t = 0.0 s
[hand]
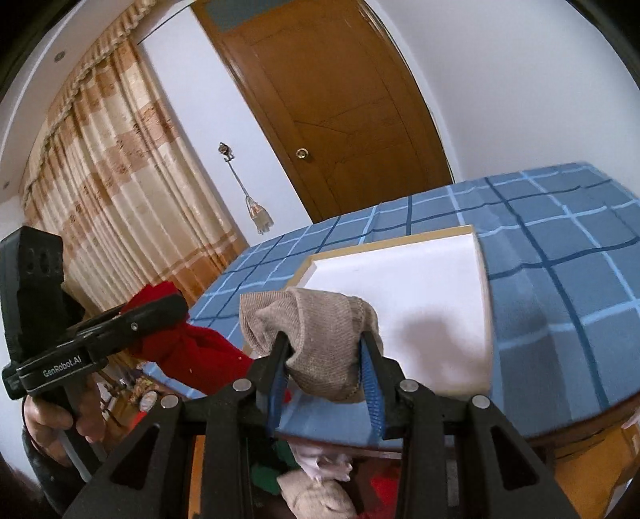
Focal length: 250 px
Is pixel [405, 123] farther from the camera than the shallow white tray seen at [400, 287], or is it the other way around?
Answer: pixel [405, 123]
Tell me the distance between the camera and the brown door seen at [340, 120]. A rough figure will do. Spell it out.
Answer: one hundred thirteen centimetres
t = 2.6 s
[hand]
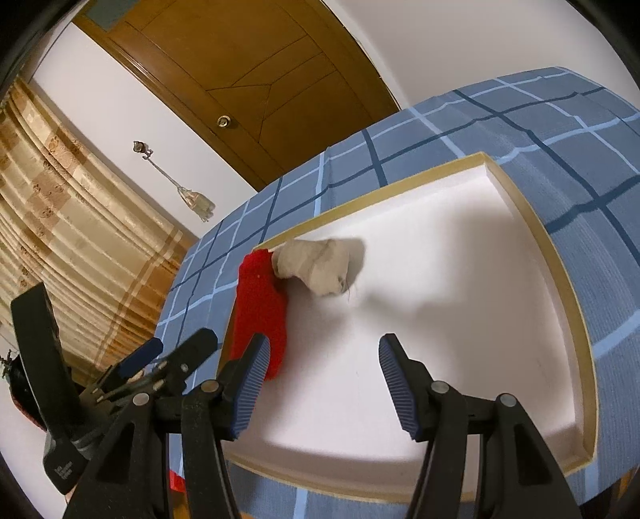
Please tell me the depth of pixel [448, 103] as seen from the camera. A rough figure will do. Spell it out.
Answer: thirty-two centimetres
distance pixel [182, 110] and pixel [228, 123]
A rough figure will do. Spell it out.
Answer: twenty-six centimetres
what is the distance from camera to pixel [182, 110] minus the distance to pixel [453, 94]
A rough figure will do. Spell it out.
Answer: forty-nine centimetres
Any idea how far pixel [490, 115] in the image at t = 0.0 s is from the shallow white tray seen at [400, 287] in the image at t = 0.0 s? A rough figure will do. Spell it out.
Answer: ninety-four centimetres
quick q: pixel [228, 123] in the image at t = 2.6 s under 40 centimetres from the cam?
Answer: no
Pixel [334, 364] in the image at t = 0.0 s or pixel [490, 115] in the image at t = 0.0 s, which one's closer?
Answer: pixel [334, 364] in the image at t = 0.0 s
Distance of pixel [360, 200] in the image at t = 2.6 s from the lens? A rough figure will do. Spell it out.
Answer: twenty-six centimetres
